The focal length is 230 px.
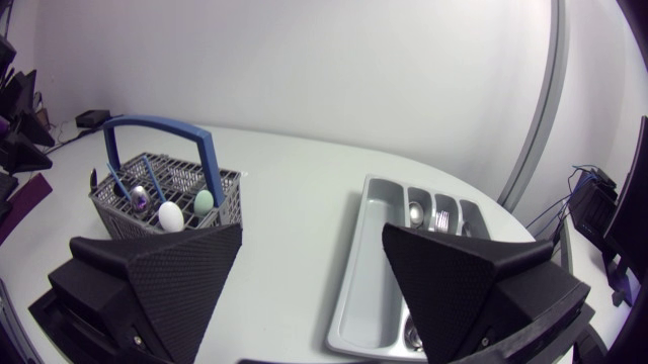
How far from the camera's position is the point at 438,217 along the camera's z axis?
0.439 meters

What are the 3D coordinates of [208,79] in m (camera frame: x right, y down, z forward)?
(-0.377, -0.323, 0.708)

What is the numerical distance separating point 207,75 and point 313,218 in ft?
2.072

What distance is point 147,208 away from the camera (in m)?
0.214

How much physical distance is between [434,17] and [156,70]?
1.021 m

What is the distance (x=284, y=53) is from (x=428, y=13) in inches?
18.69

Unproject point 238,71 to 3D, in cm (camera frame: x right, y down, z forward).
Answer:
(-25.3, -33.0, 68.6)

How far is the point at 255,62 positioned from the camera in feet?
2.185

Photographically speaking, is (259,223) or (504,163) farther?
(504,163)

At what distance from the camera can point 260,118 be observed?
764 millimetres

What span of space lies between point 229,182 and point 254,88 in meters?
0.505

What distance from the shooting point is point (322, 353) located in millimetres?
215

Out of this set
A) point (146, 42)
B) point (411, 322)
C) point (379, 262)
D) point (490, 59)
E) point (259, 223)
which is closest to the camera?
point (411, 322)

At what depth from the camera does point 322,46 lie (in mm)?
622

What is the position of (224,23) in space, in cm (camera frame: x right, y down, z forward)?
(-29.7, -48.3, 60.3)

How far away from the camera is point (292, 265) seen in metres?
0.334

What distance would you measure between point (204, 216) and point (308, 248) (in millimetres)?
191

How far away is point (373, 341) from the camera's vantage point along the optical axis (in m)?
0.230

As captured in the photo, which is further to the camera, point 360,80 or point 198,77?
point 198,77

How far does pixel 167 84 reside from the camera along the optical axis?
0.728m

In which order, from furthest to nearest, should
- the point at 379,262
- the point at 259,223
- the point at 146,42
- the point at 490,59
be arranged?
the point at 146,42 > the point at 490,59 > the point at 259,223 > the point at 379,262

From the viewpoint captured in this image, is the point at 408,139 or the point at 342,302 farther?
the point at 408,139

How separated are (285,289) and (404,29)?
0.720 m
